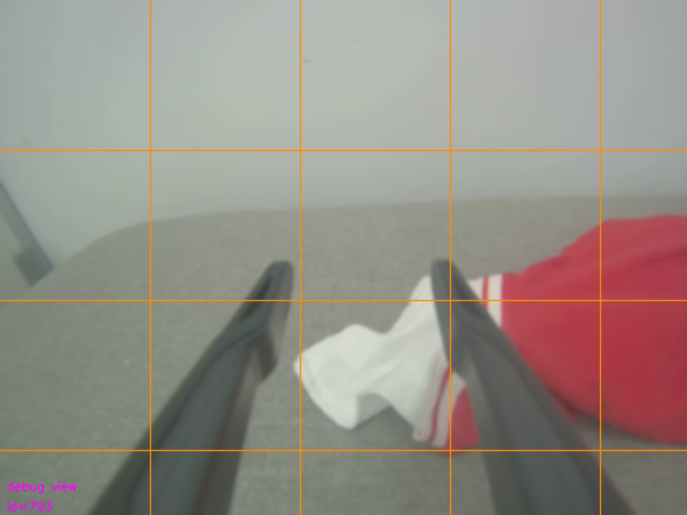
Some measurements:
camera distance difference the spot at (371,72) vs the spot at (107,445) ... 30 cm
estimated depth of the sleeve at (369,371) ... 21 cm
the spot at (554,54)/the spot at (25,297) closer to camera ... the spot at (25,297)
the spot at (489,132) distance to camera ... 55 cm
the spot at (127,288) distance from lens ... 35 cm
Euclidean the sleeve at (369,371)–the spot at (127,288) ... 26 cm
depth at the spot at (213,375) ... 7 cm
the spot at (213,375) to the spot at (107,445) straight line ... 20 cm
